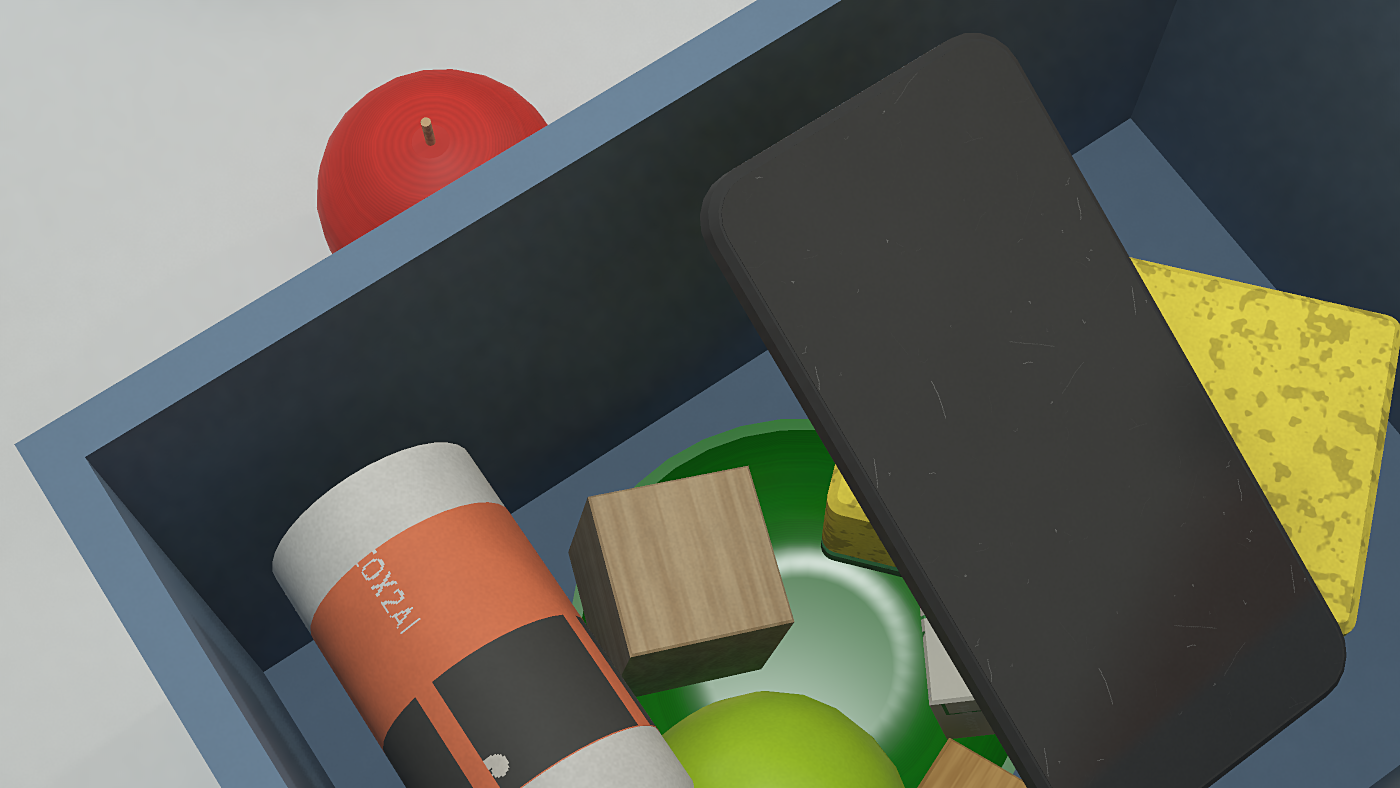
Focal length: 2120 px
Depth-wise, how much farther is the spot at <1132, 31> than the spot at <861, 777>?
about 12.7 centimeters
Tell me the distance between the camera and the spot at <1091, 49>.
about 52.9 centimeters
Camera-to-phone at <1024, 429> range?
about 39.7 centimeters
Looking at this photo, is the block at <680, 580> or the spot at <243, 190> farther from where the picture was taken?
the spot at <243, 190>
What is the distance between the camera and the spot at <1004, 785>?
about 47.3 centimeters
How far does the camera sit from the spot at <1324, 547>?
about 42.6 centimeters
I'm wondering how far the spot at <861, 777> is from the block at <680, 580>.
about 8.7 centimeters
Distance of the spot at <1099, 419> from the lens?
about 40.2 centimeters
